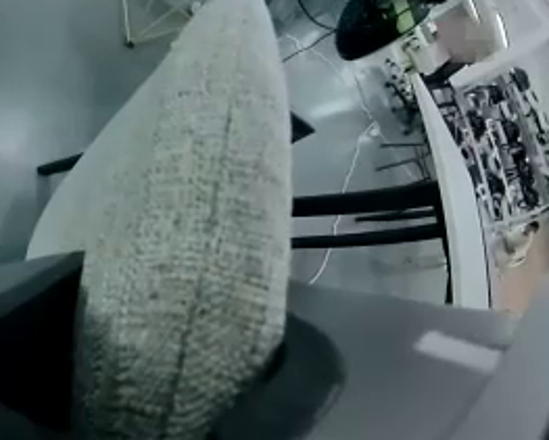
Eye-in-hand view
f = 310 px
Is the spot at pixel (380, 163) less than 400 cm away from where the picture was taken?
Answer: Yes.
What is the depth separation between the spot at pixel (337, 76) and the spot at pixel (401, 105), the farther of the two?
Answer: Approximately 153 cm.
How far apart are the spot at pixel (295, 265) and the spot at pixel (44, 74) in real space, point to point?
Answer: Approximately 130 cm.
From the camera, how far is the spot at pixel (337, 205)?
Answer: Approximately 90 cm.
